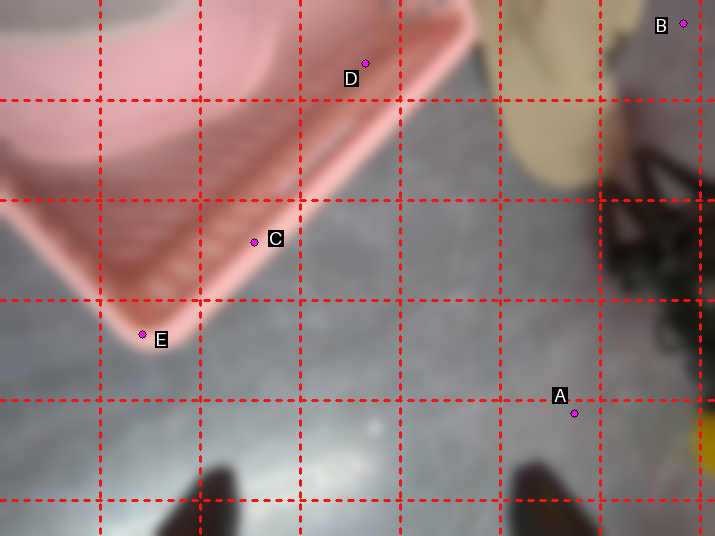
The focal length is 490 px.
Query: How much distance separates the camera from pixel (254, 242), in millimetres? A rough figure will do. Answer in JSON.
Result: {"result_mm": 231}
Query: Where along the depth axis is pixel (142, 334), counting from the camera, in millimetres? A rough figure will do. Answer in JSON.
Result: {"result_mm": 210}
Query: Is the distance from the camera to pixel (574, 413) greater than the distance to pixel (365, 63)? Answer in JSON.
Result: {"result": true}
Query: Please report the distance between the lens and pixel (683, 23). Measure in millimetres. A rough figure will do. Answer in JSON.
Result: {"result_mm": 563}
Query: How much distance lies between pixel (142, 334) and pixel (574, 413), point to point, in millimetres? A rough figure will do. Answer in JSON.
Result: {"result_mm": 426}
